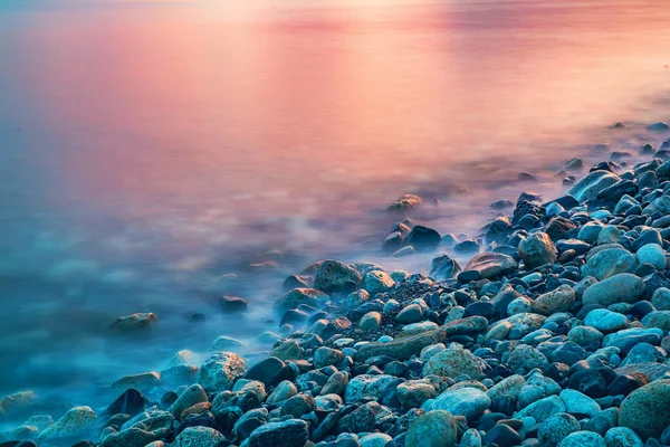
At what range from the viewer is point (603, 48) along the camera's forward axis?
21.0m

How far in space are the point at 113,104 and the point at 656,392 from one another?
14078 millimetres

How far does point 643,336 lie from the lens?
3336 mm

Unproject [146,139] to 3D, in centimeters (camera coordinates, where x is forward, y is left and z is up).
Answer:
(1220, 307, 137)

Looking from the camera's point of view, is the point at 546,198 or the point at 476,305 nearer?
the point at 476,305

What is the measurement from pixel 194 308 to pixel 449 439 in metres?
3.39

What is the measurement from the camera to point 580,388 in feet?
9.88

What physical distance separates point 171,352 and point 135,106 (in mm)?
10710

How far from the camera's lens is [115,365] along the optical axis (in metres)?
4.98

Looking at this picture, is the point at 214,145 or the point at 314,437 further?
the point at 214,145

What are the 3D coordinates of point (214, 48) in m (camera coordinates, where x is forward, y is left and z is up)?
(22.47, 3.60, 5.24)

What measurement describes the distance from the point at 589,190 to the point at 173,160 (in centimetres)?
621

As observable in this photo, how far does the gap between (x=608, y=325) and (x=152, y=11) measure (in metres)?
35.0

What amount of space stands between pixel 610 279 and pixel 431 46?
19.4 meters

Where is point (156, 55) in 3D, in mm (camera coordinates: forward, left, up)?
(21469, 5105, 4817)

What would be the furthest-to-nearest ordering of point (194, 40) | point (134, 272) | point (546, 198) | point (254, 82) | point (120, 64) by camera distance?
1. point (194, 40)
2. point (120, 64)
3. point (254, 82)
4. point (546, 198)
5. point (134, 272)

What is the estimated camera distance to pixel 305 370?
4113 mm

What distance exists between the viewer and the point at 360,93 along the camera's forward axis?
15602 mm

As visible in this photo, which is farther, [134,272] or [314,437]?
[134,272]

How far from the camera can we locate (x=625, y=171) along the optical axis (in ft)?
26.2

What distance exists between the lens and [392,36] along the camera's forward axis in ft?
82.8

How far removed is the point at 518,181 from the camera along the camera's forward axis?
8.83m

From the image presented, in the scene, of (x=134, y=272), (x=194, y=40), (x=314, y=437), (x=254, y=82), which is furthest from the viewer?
(x=194, y=40)
